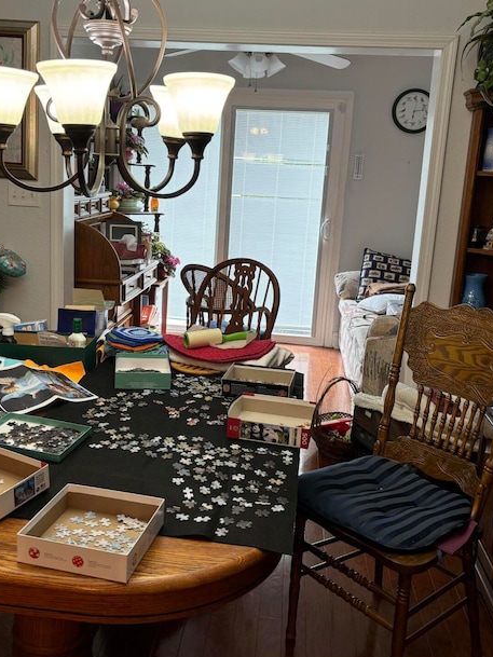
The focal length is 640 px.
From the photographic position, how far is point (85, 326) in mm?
2186

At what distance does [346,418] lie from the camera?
356 cm

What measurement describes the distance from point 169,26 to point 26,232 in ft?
4.24

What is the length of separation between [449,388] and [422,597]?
802 millimetres

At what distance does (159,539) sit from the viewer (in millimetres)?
1227

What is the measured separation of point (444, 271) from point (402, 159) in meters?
2.58

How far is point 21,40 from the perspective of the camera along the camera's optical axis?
3.14m

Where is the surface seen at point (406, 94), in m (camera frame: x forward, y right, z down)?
(5.41, 1.35, -1.98)

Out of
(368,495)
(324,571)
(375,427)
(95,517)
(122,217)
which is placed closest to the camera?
(95,517)

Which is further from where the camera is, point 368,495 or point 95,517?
point 368,495

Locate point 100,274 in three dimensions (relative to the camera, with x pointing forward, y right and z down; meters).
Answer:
(3.64, -0.84, -0.31)

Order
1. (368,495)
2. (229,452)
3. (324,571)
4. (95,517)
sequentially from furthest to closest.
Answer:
(324,571) > (368,495) > (229,452) > (95,517)

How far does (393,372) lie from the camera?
7.14ft

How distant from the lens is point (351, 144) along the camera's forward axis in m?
5.54

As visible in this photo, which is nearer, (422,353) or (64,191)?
(422,353)

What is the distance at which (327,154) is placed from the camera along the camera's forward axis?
5.59 meters

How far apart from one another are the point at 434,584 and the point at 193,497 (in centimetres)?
144

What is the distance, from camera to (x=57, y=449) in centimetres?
149

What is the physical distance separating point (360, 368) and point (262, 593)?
82.0 inches

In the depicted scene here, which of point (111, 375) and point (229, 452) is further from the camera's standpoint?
point (111, 375)

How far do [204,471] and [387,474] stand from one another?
0.82 metres

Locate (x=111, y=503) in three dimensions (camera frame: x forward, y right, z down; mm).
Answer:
(1271, -267, 344)

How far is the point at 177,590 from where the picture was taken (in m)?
1.13
